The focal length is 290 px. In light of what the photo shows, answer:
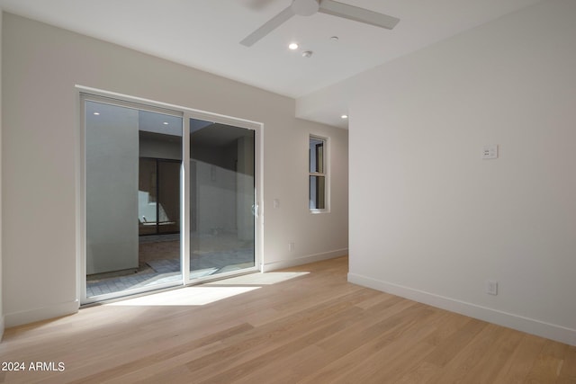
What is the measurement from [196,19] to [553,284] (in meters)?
3.76

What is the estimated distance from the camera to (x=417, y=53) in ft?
10.5

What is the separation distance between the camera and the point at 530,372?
1885mm

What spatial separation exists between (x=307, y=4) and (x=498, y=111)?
1936 mm

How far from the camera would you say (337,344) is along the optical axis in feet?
7.34

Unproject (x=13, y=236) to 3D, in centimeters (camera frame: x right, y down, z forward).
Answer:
(-242, 40, 255)

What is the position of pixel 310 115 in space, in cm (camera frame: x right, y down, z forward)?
(36, -125, 471)

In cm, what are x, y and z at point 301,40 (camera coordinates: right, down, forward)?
(13, -156, 299)

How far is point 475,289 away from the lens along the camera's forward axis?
2742mm

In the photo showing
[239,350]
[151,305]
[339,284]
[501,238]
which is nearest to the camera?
[239,350]

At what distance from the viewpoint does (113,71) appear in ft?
10.1

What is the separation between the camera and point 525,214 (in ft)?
8.05

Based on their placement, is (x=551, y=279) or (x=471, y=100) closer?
(x=551, y=279)

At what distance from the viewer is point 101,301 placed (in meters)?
3.11

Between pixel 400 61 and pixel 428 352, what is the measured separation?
2978 millimetres

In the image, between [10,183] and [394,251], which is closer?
[10,183]

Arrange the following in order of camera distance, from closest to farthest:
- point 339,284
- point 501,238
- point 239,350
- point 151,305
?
point 239,350
point 501,238
point 151,305
point 339,284

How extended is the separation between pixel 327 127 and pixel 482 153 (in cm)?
295

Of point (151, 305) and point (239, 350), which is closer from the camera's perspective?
point (239, 350)

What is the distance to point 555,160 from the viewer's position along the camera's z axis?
2.30m

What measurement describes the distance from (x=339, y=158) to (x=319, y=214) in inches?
46.0

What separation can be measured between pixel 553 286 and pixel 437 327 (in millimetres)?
948

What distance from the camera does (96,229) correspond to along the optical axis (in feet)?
10.3
